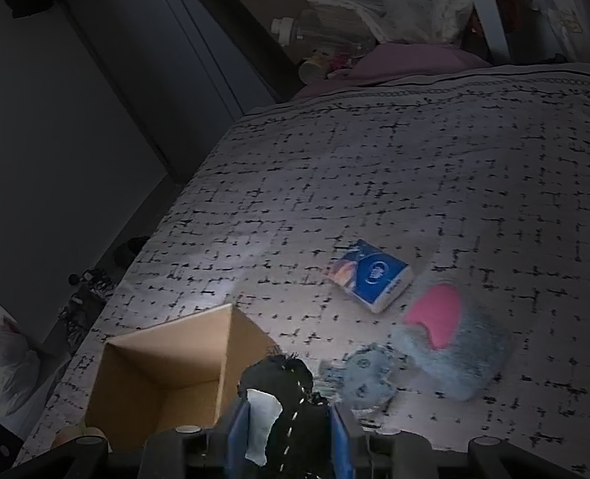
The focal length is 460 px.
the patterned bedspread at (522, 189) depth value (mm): 445
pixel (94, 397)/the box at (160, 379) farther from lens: box at (160, 379)
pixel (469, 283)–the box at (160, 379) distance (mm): 319
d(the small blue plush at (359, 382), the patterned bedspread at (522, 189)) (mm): 274
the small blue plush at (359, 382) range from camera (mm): 344
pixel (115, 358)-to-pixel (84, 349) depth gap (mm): 150
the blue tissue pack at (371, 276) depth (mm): 414
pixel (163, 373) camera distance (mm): 436
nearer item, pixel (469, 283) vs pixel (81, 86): pixel (469, 283)
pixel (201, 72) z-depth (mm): 1523
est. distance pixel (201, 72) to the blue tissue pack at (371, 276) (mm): 1335
